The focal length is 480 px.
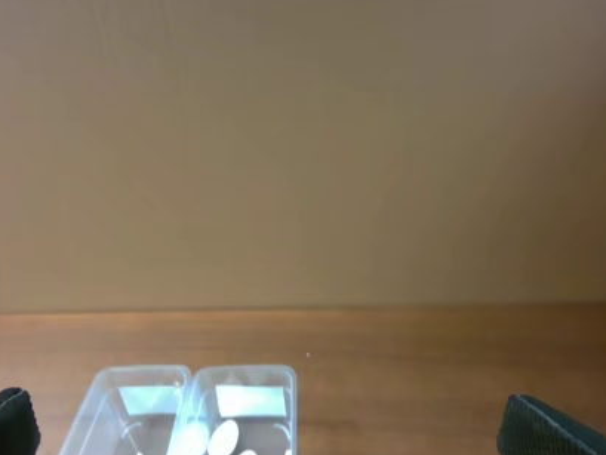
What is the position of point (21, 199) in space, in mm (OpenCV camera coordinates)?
(-448, -45, 731)

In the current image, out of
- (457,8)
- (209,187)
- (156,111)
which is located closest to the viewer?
(457,8)

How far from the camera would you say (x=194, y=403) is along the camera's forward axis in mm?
596

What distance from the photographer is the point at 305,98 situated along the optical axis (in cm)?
61.8

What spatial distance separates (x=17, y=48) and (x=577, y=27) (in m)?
0.672

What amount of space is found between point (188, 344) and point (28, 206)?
13.38 inches

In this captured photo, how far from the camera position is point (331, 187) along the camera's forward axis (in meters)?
0.693

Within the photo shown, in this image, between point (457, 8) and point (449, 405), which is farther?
point (449, 405)

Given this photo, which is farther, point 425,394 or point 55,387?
point 55,387

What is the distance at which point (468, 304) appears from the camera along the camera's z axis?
0.807m

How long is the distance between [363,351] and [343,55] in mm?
425

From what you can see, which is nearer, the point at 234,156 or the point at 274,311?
the point at 234,156

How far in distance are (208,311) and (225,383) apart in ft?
0.800

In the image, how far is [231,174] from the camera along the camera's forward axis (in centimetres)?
68.7

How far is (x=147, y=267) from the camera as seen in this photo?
0.797m

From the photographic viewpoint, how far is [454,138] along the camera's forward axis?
0.641 metres

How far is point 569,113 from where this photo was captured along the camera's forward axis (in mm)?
616

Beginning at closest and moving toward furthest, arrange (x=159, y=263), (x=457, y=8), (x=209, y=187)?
(x=457, y=8) → (x=209, y=187) → (x=159, y=263)

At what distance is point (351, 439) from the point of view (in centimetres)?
61.2

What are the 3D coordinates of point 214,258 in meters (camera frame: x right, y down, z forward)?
(-0.146, 0.051, 0.779)

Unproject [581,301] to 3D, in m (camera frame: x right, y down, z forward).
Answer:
(0.441, 0.118, 0.792)

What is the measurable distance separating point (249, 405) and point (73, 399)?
0.280 m

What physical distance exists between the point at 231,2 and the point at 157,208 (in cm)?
32.1
